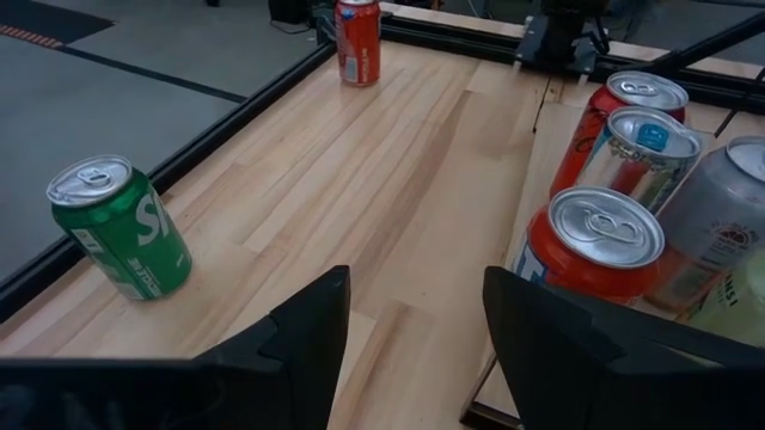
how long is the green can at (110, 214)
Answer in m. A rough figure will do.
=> I make the green can at (110, 214) about 0.13m.
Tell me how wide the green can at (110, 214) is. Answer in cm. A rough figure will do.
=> roughly 7cm
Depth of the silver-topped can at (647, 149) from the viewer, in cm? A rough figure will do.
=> Close to 22cm.
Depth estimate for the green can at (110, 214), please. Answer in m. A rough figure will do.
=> About 0.27m.
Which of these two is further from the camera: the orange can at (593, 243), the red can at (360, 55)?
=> It would be the red can.
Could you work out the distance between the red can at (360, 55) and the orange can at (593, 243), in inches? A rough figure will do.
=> Somewhere around 19in.
